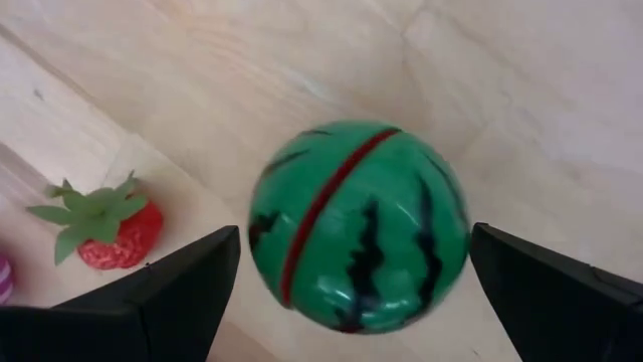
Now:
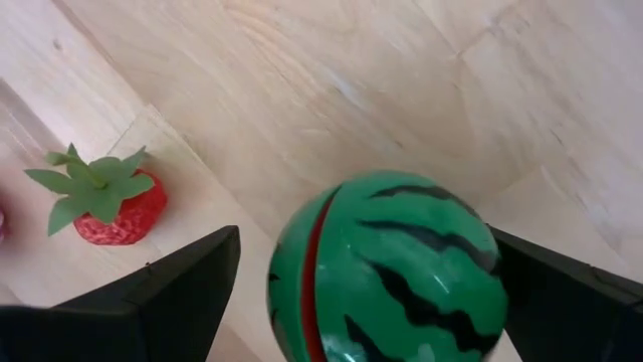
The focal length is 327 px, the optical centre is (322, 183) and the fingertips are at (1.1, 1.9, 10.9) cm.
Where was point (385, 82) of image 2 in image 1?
[343, 73]
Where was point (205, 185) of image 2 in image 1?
[196, 198]
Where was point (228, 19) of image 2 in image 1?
[192, 40]
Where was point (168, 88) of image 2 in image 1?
[146, 113]
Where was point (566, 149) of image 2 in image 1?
[512, 100]
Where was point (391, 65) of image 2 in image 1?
[345, 56]
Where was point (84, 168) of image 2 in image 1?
[81, 198]
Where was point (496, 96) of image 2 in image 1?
[441, 64]
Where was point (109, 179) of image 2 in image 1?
[105, 206]
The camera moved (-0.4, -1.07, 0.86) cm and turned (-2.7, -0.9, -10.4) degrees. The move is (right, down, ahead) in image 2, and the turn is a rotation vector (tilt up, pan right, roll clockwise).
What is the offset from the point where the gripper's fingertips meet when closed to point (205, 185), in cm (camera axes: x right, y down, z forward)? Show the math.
In image 1: (196, 198)
Lens distortion: small
Without the rotation = (196, 198) rotated by (2.7, 0.9, 10.4) degrees = (203, 160)
Disparity in y = 160 − 185 = -25 px
Pixels from centre = 160 − 183 = -23 px
Depth = (focal length × move down − pixels from centre × move ahead) / disparity = (327 × (-1.07) − (-23) × 0.86) / (-25) = (-349.89 − (-19.78)) / (-25) = -330.11 / (-25) = 13.2 cm
Right of the camera = (x − centre x) × depth / focal length = (205 − 322) × 13.2 / 327 = -4.7 cm
Down from the camera = (y − centre y) × depth / focal length = (185 − 183) × 13.2 / 327 = 0.1 cm
From the fingertips = (right, down, depth) − fingertips = (-4.7, 0.1, 13.2) − (1.1, 1.9, 10.9) = (-5.8, -1.8, 2.3) cm
Between the fingers? no
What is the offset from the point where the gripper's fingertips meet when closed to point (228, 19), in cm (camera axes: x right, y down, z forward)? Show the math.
In image 1: (192, 40)
Lens distortion: small
Without the rotation = (192, 40) rotated by (2.7, 0.9, 10.4) degrees = (225, 1)
Disparity in y = 1 − 19 = -18 px
Pixels from centre = 1 − 183 = -182 px
Depth = (focal length × move down − pixels from centre × move ahead) / disparity = (327 × (-1.07) − (-182) × 0.86) / (-18) = (-349.89 − (-156.52)) / (-18) = -193.37 / (-18) = 10.7 cm
Right of the camera = (x − centre x) × depth / focal length = (228 − 322) × 10.7 / 327 = -3.1 cm
Down from the camera = (y − centre y) × depth / focal length = (19 − 183) × 10.7 / 327 = -5.4 cm
From the fingertips = (right, down, depth) − fingertips = (-3.1, -5.4, 10.7) − (1.1, 1.9, 10.9) = (-4.2, -7.3, -0.2) cm
Between the fingers? no
